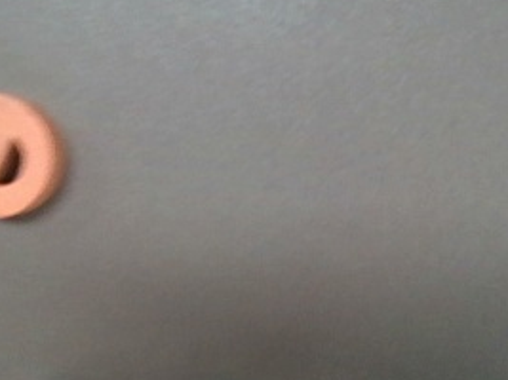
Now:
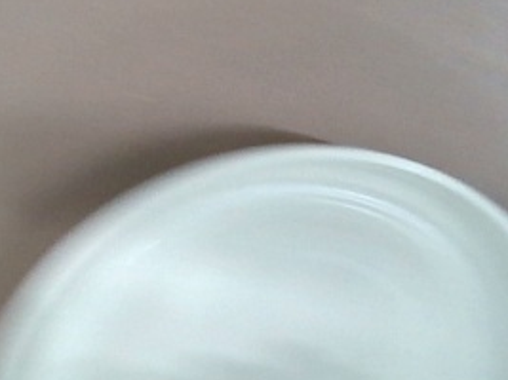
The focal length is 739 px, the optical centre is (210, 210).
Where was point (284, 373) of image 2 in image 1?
out of view
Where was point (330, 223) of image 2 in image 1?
out of view
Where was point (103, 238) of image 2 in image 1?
out of view
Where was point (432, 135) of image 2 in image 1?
out of view
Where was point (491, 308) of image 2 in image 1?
out of view
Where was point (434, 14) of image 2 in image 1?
out of view
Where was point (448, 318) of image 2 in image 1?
out of view
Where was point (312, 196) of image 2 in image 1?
out of view
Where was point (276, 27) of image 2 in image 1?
out of view
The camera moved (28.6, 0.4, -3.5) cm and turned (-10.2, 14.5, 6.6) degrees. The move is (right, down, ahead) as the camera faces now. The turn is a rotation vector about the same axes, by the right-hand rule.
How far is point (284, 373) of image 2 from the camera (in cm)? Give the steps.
Match in image 1: out of view, so can't triangulate
Estimated depth ~ 25.6 cm
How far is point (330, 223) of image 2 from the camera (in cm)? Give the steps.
Match in image 1: out of view, so can't triangulate
Estimated depth ~ 24.1 cm
